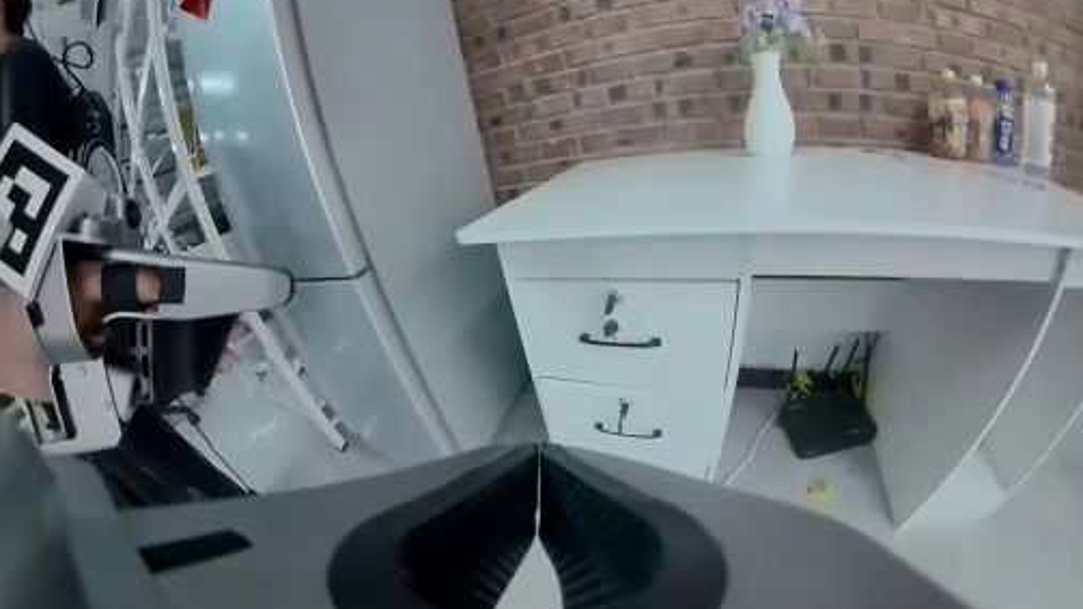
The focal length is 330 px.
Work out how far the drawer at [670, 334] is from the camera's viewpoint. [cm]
It's about 41.4 cm away.
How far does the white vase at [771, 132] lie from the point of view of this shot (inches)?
21.0 in.
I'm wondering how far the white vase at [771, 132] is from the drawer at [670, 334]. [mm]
477 mm or so.
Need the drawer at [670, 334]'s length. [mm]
304 mm, roughly.
